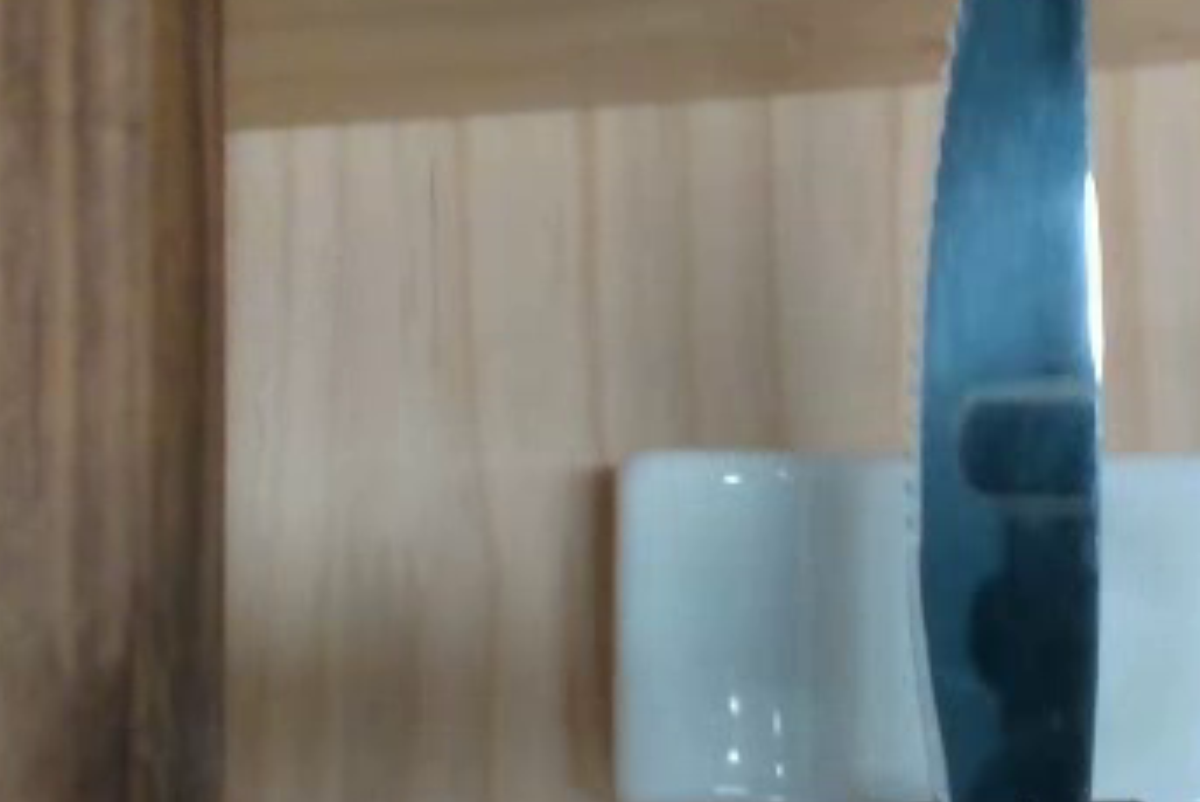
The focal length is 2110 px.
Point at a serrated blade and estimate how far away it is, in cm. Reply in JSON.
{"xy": [1009, 341], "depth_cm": 17.9}
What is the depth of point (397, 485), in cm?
27.2
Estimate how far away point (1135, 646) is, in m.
0.24
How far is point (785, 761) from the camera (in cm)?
24.6
